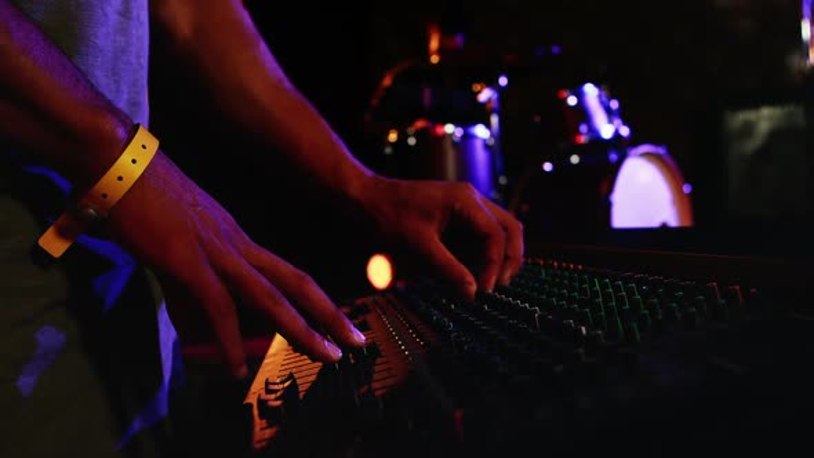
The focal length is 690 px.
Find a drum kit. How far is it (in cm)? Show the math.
Location: (559, 148)
Opposite edges: (374, 101), (689, 197)
Span in pixels = √((689 − 374)² + (197 − 101)²) = 329 px
Actual span ≈ 114.7 cm
Distance = focal length × actual span ÷ span in pixels = 690 × 114.7 ÷ 329 = 240.6 cm
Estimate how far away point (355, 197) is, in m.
1.085
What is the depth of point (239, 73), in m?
1.186
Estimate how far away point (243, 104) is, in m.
1.181
